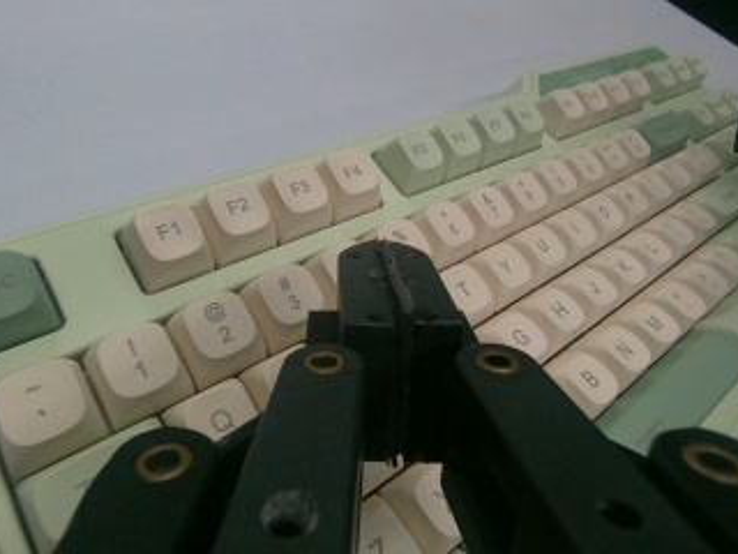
what is distance of the point at x=626, y=349 to the camera
(in metres) Answer: 0.149
am i right that the point at x=74, y=227 is further from camera than the point at x=598, y=266
Answer yes or no. Answer: No
between the point at x=515, y=58 and the point at x=665, y=301 which is further from camera Answer: point at x=515, y=58
Work out how far the point at x=146, y=206 is from the camera's viewpoint. (in metres) Answer: 0.127
